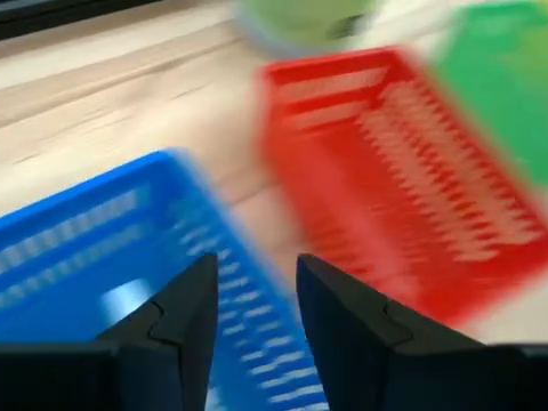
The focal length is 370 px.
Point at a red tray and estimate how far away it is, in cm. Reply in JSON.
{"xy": [419, 217], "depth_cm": 23.0}
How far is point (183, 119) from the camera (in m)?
0.245
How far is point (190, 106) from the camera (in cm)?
25.1
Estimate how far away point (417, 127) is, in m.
0.220
